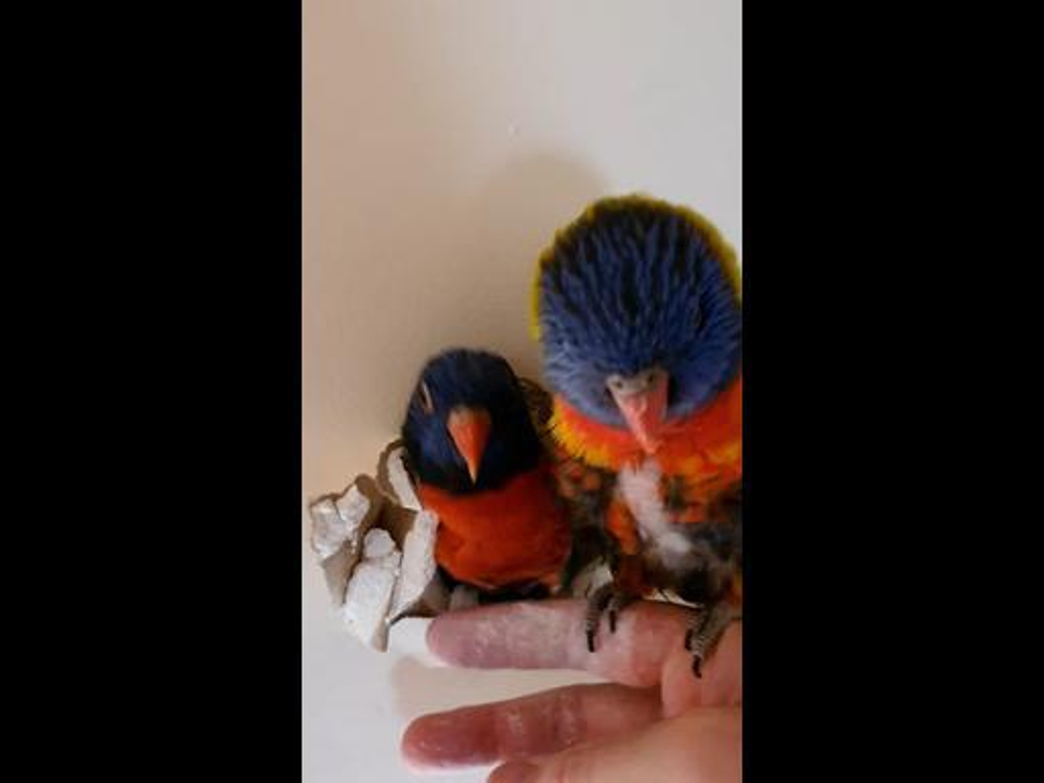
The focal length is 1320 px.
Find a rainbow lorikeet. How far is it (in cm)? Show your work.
Pixel: (651, 400)
Edge pixels: (622, 200), (696, 669)
Span in pixels = √((696 − 622)² + (669 − 200)²) = 475 px
True span ≈ 13.0 cm
Depth = focal length × true span / span in pixels = 1320 × 13.0 / 475 = 36.1 cm
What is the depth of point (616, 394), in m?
0.36
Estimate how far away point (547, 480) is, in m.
0.39
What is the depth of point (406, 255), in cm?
37.3
